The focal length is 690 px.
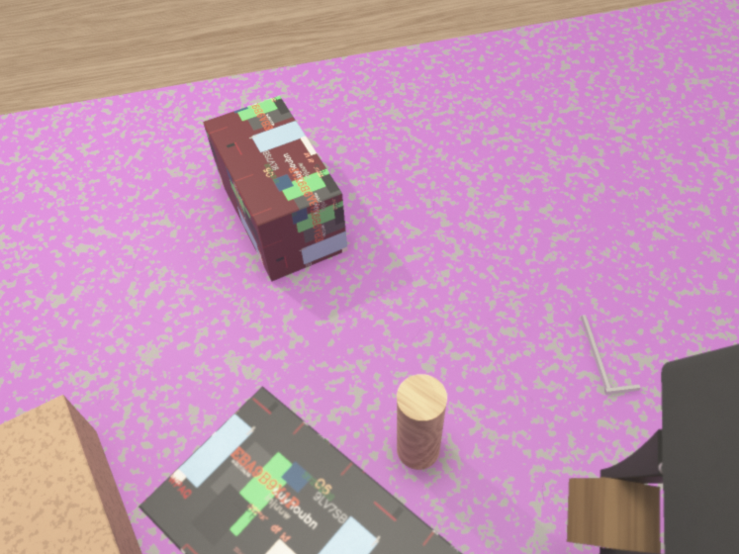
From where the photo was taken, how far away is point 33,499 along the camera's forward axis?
1.311ft

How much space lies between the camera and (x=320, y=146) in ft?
2.110

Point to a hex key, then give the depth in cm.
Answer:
(600, 364), 50.0 cm

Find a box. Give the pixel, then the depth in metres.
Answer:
(278, 187), 0.518 metres

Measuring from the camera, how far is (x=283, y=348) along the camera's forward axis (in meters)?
0.521

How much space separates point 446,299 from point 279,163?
167 mm

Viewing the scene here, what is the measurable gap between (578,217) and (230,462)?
421 millimetres

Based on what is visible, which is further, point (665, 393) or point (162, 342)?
point (162, 342)

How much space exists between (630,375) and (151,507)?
14.51 inches

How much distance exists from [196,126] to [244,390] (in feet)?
0.950

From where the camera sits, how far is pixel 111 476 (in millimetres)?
461

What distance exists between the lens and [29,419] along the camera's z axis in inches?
16.85

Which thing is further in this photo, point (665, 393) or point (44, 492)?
point (44, 492)

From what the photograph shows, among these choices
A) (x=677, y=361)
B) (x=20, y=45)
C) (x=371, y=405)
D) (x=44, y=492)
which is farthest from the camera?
(x=20, y=45)

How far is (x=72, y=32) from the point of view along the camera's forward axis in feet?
5.757

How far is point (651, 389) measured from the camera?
493mm

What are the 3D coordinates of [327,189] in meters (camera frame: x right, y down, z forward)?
(-0.031, -0.065, 0.515)

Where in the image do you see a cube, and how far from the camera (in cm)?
[613,514], 29.8 cm

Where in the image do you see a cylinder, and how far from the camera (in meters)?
[419,420], 0.398 meters

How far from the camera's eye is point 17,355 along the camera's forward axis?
52.5cm

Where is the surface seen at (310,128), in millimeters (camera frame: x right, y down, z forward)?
(-57, -142, 658)
